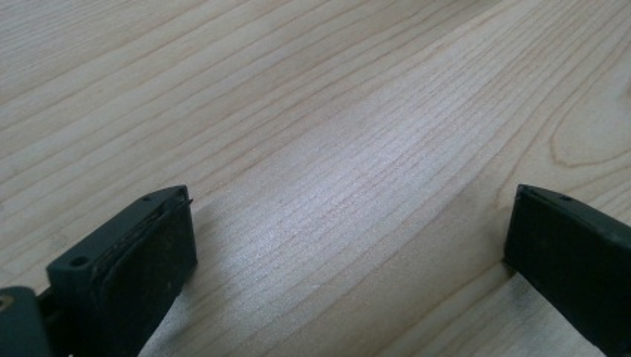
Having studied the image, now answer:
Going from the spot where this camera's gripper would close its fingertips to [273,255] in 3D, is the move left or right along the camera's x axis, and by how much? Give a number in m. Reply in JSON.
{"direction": "left", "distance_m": 0.022}

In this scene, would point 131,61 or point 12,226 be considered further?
point 131,61

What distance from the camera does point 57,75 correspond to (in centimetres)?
11.9

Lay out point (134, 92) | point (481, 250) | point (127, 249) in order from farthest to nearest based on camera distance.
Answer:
point (134, 92), point (481, 250), point (127, 249)

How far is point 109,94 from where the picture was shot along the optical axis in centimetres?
11.6

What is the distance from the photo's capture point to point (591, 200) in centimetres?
10.1

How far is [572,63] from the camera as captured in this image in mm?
120

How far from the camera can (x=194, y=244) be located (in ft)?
0.299

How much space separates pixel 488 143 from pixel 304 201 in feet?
0.214

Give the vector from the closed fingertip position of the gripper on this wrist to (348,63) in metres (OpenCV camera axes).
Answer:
(0.003, -0.051, 0.007)

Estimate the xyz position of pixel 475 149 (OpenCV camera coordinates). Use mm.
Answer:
(53, -10, 108)

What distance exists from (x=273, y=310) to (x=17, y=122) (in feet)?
0.362

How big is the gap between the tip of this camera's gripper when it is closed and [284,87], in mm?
46

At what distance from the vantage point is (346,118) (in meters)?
0.112

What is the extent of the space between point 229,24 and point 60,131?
72 mm

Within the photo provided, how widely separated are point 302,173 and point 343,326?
47 mm

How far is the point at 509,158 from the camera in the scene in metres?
0.106

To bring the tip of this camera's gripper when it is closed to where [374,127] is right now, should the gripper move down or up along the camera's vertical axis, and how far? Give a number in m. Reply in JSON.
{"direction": "up", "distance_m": 0.025}

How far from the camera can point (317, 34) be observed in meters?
0.126

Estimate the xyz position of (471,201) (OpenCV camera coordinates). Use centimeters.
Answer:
(4.9, 0.7, 10.1)

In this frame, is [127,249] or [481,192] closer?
[127,249]

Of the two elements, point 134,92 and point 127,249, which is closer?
point 127,249

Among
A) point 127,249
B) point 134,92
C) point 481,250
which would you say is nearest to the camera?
point 127,249

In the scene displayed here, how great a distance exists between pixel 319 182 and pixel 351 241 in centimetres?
2.1

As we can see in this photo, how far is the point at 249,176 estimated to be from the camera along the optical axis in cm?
10.5

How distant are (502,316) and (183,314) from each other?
3.50 inches

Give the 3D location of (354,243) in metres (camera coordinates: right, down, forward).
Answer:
(0.012, 0.019, 0.097)
